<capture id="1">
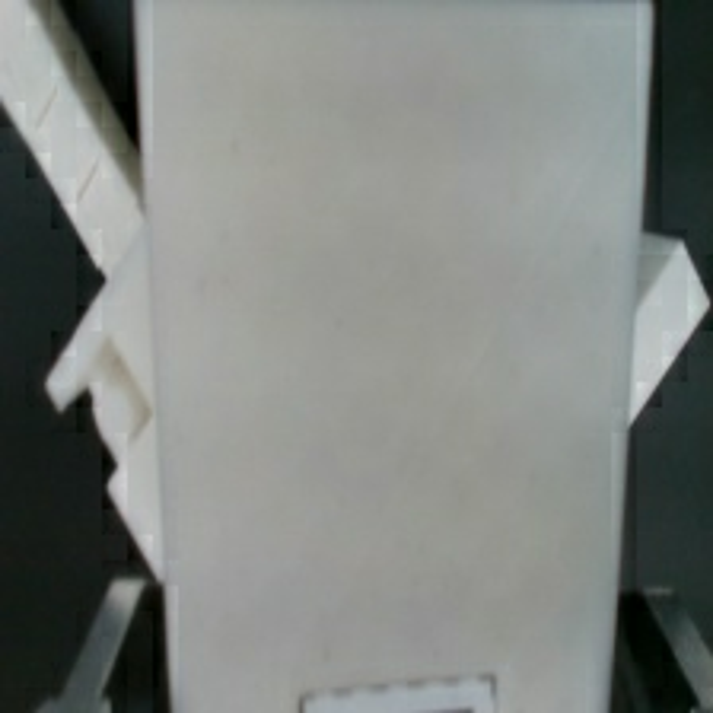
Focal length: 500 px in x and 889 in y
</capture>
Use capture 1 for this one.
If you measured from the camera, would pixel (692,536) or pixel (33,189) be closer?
pixel (33,189)
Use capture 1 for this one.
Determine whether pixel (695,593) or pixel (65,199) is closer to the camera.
pixel (65,199)
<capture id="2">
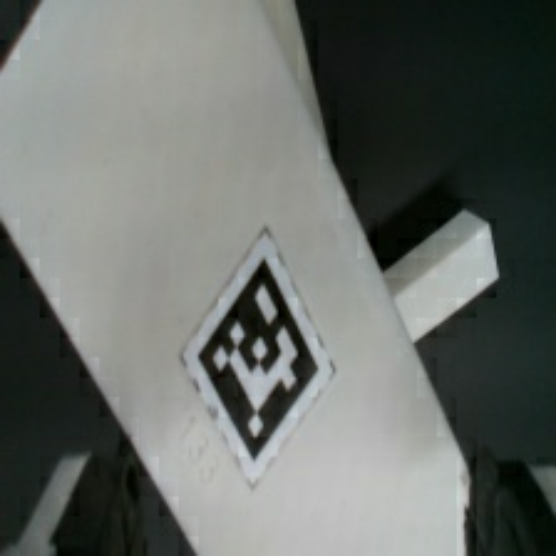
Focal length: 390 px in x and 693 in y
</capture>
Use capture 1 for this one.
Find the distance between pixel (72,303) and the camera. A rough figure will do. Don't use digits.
twenty-two centimetres
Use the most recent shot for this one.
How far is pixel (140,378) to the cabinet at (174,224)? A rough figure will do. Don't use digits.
two centimetres
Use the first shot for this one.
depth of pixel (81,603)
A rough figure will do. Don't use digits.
twenty-three centimetres
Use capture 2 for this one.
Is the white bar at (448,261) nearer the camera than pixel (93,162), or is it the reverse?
pixel (93,162)
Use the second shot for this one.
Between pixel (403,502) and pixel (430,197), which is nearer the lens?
pixel (403,502)
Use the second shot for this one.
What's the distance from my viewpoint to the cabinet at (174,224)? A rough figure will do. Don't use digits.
eight centimetres
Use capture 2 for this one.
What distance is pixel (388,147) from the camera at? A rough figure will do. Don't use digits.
twenty-five centimetres
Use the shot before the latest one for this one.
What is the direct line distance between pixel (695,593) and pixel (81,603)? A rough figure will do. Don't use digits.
thirty centimetres
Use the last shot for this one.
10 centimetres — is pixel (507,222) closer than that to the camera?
no
